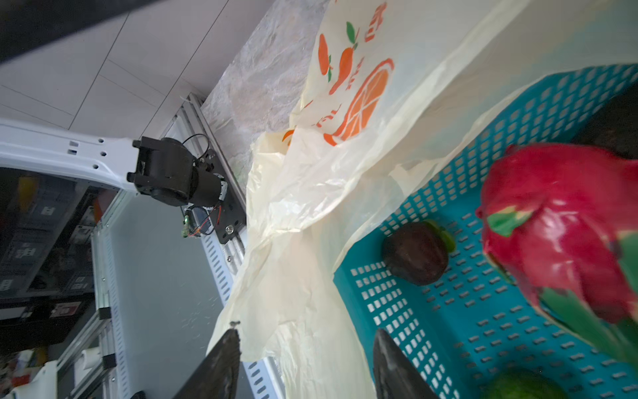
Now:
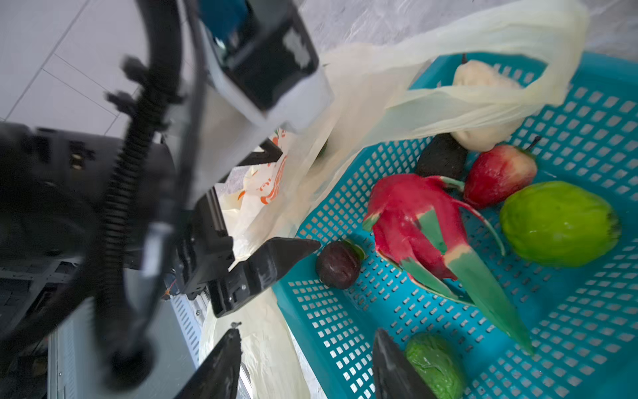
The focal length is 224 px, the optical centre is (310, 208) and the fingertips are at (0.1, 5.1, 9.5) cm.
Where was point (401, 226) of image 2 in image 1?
[569, 241]
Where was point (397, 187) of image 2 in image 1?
[571, 169]
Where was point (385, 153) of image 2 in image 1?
[547, 103]
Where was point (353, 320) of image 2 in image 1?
[419, 321]
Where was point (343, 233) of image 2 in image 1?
[426, 210]
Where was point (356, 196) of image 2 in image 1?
[467, 165]
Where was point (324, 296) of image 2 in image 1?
[387, 287]
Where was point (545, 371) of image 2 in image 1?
out of view
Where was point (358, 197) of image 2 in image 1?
[469, 167]
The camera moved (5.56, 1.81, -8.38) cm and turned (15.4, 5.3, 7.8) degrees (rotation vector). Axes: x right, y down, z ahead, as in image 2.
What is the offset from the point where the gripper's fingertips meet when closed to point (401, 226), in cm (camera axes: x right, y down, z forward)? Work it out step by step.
Same point in image 1: (569, 241)
Lens distortion: small
With the camera's turn undone = (569, 241) rotated by (-15.4, -5.3, -7.8) degrees = (543, 266)
Parallax in x = 543 - 401 = 142 px
Pixels from centre = 543 - 310 = 233 px
Depth = (focal length * move right - pixels from centre * move ahead) / parallax = (224 * 5.56 - 233 * (-8.38)) / 142 = (1245.44 - (-1952.54)) / 142 = 3197.98 / 142 = 22.5 cm
Right of the camera = (x - centre x) * depth / focal length = (401 - 310) * 22.5 / 224 = 9.1 cm
Down from the camera = (y - centre y) * depth / focal length = (226 - 208) * 22.5 / 224 = 1.8 cm
Offset = (right, down, depth) - fingertips = (9.1, 1.8, 22.5) - (0.1, 5.1, 9.5) = (9.0, -3.3, 13.0) cm
Between the fingers? no
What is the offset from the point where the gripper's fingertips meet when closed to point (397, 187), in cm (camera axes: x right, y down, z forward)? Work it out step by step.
Same point in image 1: (571, 169)
Lens distortion: small
With the camera's turn undone = (571, 169) rotated by (-15.4, -5.3, -7.8) degrees = (518, 201)
Parallax in x = 518 - 397 = 121 px
Pixels from centre = 518 - 310 = 208 px
Depth = (focal length * move right - pixels from centre * move ahead) / parallax = (224 * 5.56 - 208 * (-8.38)) / 121 = (1245.44 - (-1743.04)) / 121 = 2988.48 / 121 = 24.7 cm
Right of the camera = (x - centre x) * depth / focal length = (397 - 310) * 24.7 / 224 = 9.6 cm
Down from the camera = (y - centre y) * depth / focal length = (187 - 208) * 24.7 / 224 = -2.3 cm
Offset = (right, down, depth) - fingertips = (9.6, -2.3, 24.7) - (0.1, 5.1, 9.5) = (9.5, -7.4, 15.2) cm
Between the fingers? no
